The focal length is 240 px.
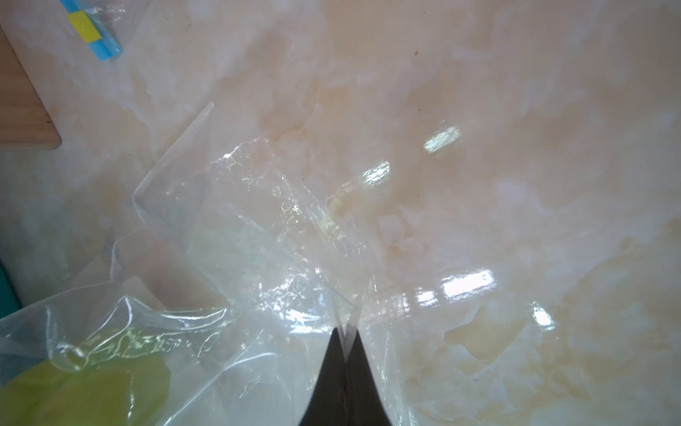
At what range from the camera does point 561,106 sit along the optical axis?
0.11m

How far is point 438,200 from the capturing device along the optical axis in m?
0.13

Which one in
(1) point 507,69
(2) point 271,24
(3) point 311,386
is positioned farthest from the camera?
(3) point 311,386

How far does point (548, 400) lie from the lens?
0.454ft

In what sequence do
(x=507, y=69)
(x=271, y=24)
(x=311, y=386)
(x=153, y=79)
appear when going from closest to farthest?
(x=507, y=69)
(x=271, y=24)
(x=153, y=79)
(x=311, y=386)

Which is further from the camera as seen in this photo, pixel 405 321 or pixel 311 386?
pixel 311 386

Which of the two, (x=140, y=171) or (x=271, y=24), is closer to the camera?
(x=271, y=24)

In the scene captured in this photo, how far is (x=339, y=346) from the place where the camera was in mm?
82

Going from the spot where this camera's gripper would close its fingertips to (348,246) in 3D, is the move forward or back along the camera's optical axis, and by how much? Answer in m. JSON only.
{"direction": "forward", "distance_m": 0.052}

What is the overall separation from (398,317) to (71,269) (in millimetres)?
290

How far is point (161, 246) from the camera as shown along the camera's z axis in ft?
0.60

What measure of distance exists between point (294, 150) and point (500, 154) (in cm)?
11.0

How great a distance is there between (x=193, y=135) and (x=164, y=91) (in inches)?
1.26

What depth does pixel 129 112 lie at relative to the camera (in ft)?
0.54

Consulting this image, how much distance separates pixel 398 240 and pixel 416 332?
0.06m

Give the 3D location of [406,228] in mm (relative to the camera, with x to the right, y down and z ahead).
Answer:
(37, 12, 137)

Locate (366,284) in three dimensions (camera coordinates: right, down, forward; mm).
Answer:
(15, 46, 150)

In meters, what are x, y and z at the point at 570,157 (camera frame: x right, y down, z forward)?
(0.107, -0.022, 0.112)

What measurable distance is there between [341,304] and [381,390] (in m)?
0.06

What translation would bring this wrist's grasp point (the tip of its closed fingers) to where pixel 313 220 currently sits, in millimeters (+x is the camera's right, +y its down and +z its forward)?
(-18, -42, 54)

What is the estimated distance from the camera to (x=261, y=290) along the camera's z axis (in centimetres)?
16.8

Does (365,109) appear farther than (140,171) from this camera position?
No

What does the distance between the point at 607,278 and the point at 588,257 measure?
0.044 feet

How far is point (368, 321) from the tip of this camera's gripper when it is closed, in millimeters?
65

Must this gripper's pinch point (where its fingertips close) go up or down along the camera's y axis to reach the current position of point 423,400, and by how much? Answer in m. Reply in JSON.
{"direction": "down", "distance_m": 0.069}

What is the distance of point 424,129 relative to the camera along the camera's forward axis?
124 mm

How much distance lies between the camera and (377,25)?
119 mm
